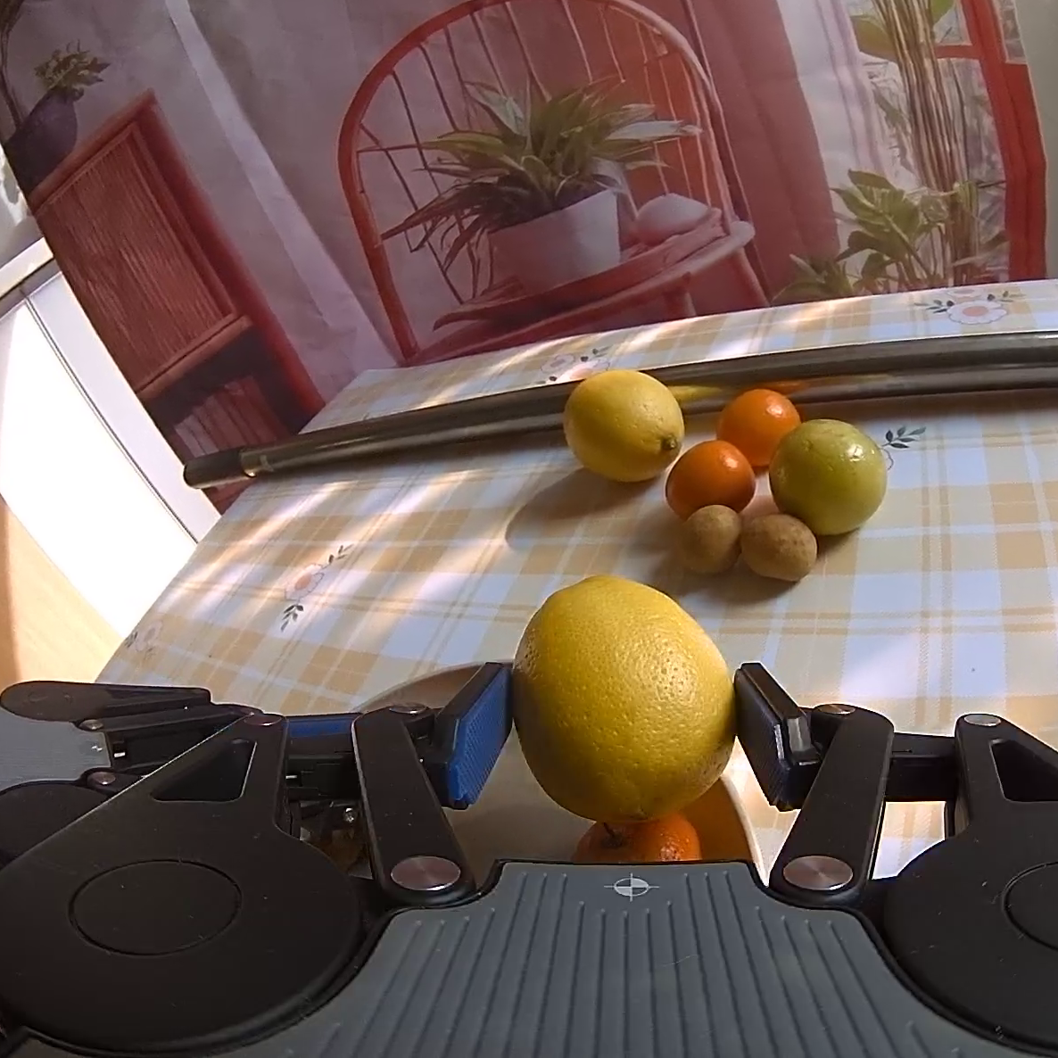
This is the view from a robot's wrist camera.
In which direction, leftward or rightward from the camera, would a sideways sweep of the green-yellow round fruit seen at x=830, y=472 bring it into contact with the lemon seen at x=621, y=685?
leftward

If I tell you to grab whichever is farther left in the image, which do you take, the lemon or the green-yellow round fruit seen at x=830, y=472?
the lemon

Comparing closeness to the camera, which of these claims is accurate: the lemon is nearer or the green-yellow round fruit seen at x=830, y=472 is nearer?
the lemon is nearer

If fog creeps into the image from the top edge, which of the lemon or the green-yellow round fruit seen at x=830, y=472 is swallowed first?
the green-yellow round fruit

